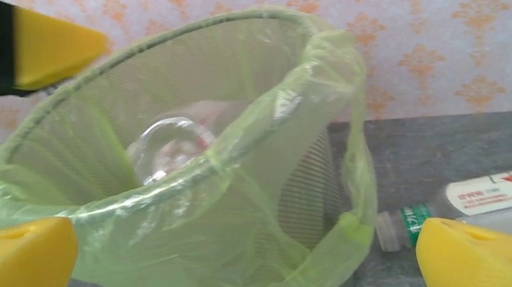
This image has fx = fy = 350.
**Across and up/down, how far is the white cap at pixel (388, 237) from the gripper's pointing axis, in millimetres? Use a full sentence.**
It's 149 millimetres right and 211 millimetres down in the gripper's frame.

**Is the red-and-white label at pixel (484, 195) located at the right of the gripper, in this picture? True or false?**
true

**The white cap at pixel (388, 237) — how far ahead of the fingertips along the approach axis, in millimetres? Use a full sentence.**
Along the tool axis, the white cap at pixel (388, 237) sits beyond the tool tip by 194 millimetres.

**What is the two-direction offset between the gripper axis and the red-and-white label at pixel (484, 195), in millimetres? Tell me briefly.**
You'd move 232 millimetres right and 153 millimetres down.

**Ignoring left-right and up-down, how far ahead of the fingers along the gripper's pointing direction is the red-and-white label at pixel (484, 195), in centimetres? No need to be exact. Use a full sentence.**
The remaining forward travel before the fingers are even with the red-and-white label at pixel (484, 195) is 19 centimetres.

